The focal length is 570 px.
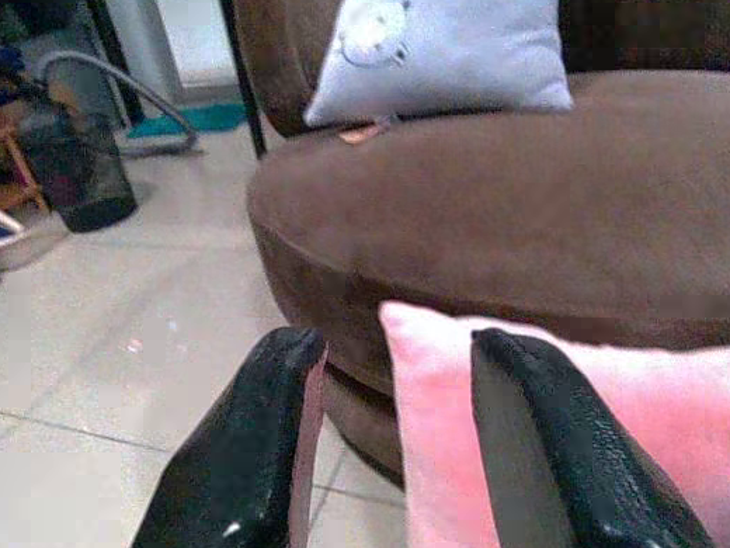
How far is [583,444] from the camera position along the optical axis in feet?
0.213

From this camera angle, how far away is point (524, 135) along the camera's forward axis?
20.41 inches

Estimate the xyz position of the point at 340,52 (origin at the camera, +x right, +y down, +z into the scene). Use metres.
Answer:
(-0.026, -0.234, 0.614)

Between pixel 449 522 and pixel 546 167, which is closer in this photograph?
pixel 449 522

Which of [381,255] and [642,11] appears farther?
[642,11]

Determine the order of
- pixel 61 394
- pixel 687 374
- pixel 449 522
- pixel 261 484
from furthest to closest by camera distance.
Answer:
pixel 61 394, pixel 449 522, pixel 687 374, pixel 261 484

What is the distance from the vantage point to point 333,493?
69.1 centimetres

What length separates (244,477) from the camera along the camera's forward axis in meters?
0.060

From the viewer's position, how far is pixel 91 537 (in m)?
0.684

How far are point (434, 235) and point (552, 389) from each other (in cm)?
37.8

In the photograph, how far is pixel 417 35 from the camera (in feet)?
1.885

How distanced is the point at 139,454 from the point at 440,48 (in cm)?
65.3

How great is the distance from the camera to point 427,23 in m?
0.573

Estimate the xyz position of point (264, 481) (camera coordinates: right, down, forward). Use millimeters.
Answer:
(-11, 22, 59)

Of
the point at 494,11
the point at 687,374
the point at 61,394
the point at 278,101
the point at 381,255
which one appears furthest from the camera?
the point at 61,394

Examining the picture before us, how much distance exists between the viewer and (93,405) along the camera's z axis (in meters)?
0.892

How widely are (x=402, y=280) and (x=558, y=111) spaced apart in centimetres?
23.8

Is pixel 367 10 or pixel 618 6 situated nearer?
pixel 367 10

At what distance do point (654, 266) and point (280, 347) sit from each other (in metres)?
0.364

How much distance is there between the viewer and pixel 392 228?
470mm

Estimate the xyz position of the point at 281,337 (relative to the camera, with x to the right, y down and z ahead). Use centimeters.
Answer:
(-1.3, 1.0, 9.0)

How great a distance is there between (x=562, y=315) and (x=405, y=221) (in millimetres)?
143

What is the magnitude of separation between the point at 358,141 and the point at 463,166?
143 mm
